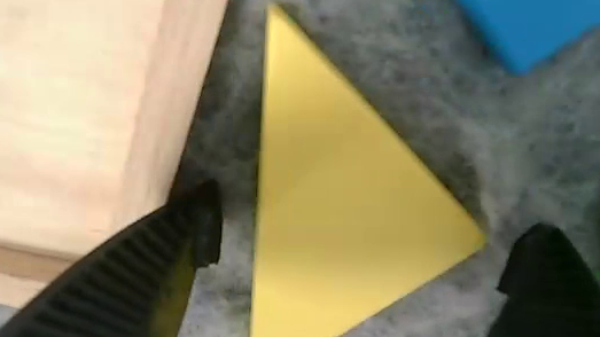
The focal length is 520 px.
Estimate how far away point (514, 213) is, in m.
0.12
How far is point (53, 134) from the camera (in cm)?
10.8
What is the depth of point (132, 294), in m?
0.09
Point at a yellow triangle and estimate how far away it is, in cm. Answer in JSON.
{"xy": [337, 205], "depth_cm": 10.7}
